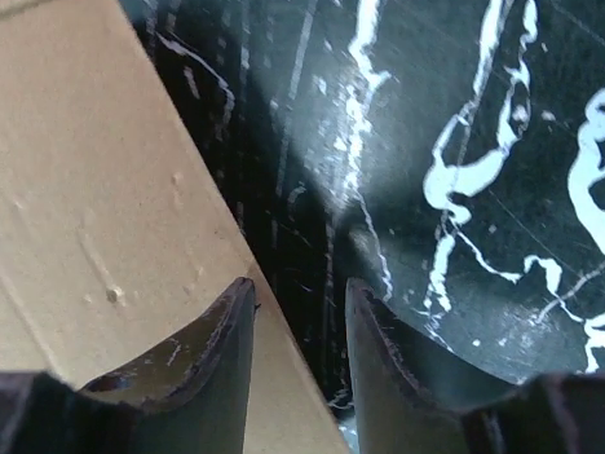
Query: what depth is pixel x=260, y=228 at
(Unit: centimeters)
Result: About 19.0 cm from the camera.
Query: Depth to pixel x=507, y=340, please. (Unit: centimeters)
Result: 16.0 cm or so.
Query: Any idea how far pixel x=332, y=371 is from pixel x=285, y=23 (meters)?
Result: Roughly 0.126 m in a straight line.
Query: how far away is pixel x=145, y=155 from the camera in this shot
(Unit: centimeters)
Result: The depth is 14.7 cm.
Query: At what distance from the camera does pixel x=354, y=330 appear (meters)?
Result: About 0.121 m.
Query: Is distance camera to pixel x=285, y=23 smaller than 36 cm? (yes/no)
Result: yes
